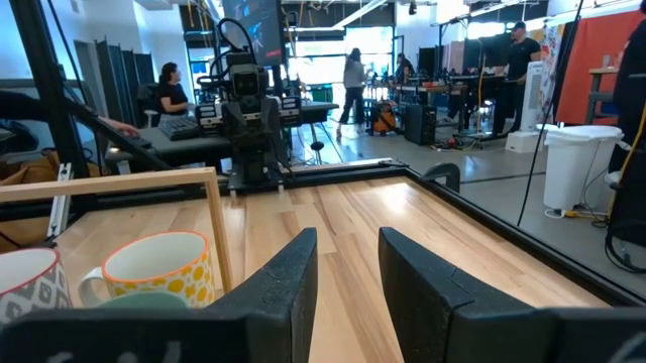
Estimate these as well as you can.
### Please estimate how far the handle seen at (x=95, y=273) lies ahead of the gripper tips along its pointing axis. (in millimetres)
140 millimetres

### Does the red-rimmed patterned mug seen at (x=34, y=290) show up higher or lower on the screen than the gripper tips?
lower

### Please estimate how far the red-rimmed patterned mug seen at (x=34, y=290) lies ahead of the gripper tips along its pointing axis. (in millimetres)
115 millimetres

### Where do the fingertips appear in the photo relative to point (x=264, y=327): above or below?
above

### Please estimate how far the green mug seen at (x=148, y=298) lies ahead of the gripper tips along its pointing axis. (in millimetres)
97 millimetres

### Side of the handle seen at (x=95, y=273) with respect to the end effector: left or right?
left

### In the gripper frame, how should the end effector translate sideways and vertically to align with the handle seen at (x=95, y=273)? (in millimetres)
left 206 millimetres and down 116 millimetres

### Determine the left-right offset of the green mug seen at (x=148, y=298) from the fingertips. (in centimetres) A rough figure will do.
left 14 centimetres

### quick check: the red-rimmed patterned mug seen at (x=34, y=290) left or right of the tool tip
left

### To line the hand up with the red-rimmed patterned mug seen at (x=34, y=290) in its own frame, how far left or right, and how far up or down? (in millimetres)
left 237 millimetres and down 114 millimetres

